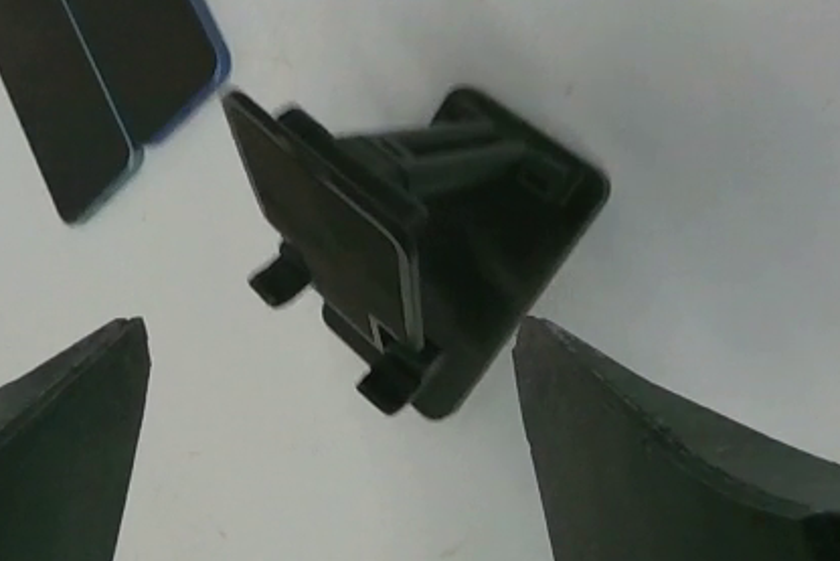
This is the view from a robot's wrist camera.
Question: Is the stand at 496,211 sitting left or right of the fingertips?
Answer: right

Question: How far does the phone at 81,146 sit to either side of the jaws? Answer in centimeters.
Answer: left 13.2 centimeters

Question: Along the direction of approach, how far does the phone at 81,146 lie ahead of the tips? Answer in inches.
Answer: 8.6 inches

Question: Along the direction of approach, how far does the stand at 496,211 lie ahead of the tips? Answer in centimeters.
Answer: 10.5 centimeters

